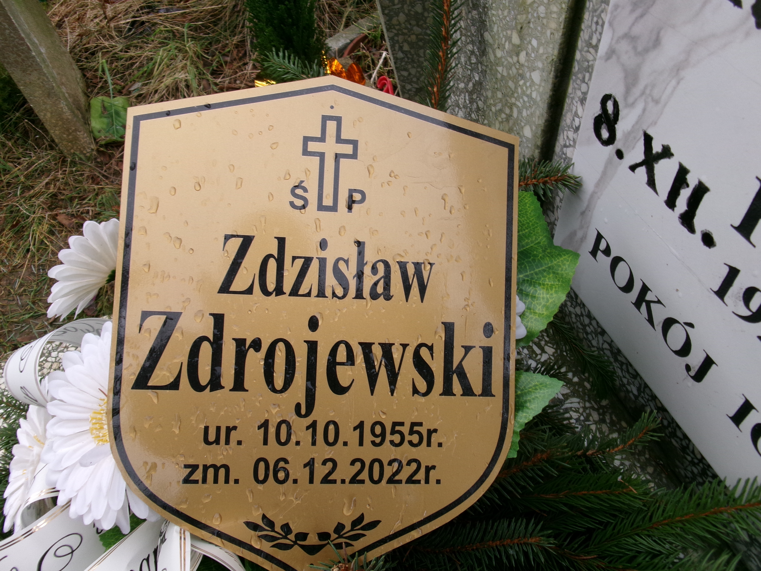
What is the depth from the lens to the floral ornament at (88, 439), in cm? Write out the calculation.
Edge pixels: (80, 347), (127, 532)
Actual size across the line of sight ≈ 10.1 cm
Size in the image = sqrt((127 - 80)^2 + (532 - 347)^2) = 191 px
Focal length ≈ 620 px
Distance = focal length * actual size / size in the image = 620 * 10.1 / 191 = 32.8 cm
